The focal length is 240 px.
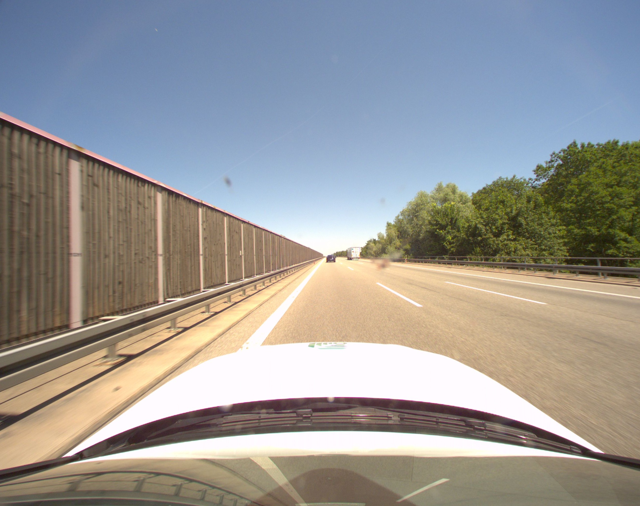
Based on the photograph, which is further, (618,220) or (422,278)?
(618,220)

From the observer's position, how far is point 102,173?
454 centimetres

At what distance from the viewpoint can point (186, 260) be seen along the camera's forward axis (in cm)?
719

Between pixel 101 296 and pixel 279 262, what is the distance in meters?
16.6

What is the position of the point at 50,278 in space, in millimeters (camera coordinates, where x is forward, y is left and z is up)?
(3634, 4166, -398)

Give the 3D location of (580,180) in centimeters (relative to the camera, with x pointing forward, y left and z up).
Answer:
(2834, -3025, 829)

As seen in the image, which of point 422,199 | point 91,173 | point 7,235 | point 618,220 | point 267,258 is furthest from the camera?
point 422,199

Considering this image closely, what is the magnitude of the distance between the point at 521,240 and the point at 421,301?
24.3 meters

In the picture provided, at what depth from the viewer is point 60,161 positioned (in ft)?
12.6

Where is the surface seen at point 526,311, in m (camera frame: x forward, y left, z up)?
(6.23, -5.27, -1.55)

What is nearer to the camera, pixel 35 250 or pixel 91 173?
pixel 35 250

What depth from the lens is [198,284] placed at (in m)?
7.79

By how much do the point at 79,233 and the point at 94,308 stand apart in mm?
1342

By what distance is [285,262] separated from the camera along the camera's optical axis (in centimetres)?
2428

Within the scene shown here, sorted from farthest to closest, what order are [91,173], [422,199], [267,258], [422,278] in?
[422,199] > [267,258] > [422,278] > [91,173]

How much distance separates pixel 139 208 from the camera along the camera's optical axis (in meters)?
5.44

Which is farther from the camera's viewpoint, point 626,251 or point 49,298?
point 626,251

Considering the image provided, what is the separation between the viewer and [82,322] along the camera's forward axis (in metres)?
4.12

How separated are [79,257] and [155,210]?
2.11 metres

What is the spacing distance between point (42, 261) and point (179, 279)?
3.29m

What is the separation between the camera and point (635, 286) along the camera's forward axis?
10252 mm

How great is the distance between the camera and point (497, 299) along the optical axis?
805 centimetres

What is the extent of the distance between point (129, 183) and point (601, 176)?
136ft
